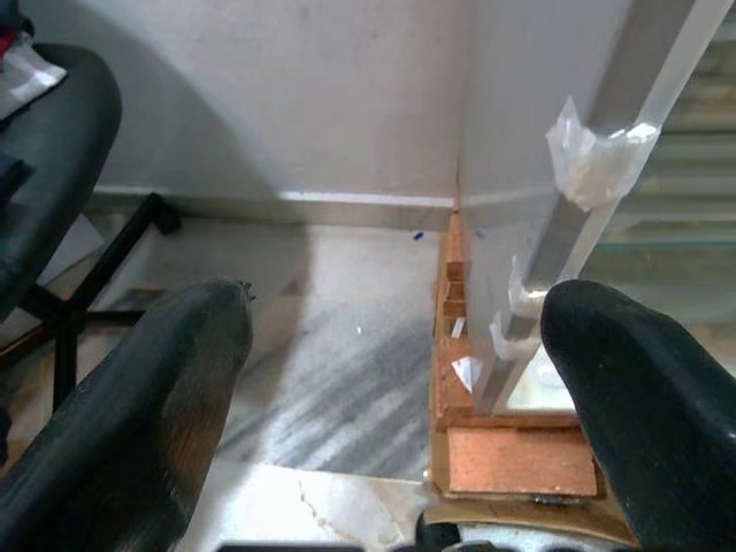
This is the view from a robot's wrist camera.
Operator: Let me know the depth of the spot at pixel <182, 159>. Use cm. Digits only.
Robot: 88.2
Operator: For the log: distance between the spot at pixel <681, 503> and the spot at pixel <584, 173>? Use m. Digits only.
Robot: 0.160
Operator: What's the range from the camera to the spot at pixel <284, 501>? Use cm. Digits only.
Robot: 74.3
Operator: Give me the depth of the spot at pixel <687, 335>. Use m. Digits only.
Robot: 0.071
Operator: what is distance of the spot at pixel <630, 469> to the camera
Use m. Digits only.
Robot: 0.074
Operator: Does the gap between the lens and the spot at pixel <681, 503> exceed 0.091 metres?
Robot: no
